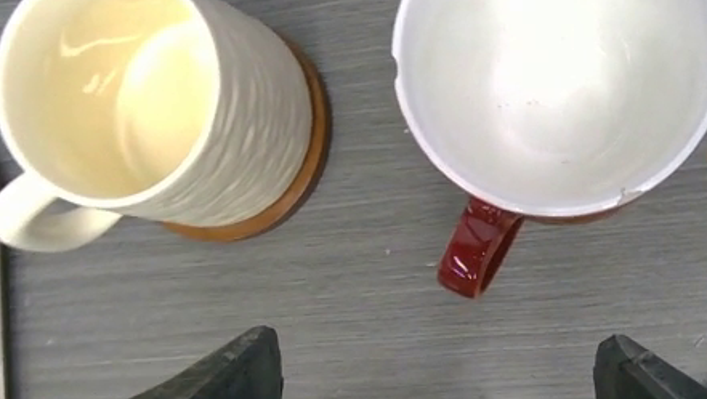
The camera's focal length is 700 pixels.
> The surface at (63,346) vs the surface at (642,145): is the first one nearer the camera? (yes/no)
no
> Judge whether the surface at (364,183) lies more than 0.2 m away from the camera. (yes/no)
yes
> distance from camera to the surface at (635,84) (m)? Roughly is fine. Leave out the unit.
0.28
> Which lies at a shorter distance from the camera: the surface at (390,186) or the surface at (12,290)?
surface at (390,186)
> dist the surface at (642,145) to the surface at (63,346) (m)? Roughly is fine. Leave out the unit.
0.30
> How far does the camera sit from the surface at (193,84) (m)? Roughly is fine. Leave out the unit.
0.34
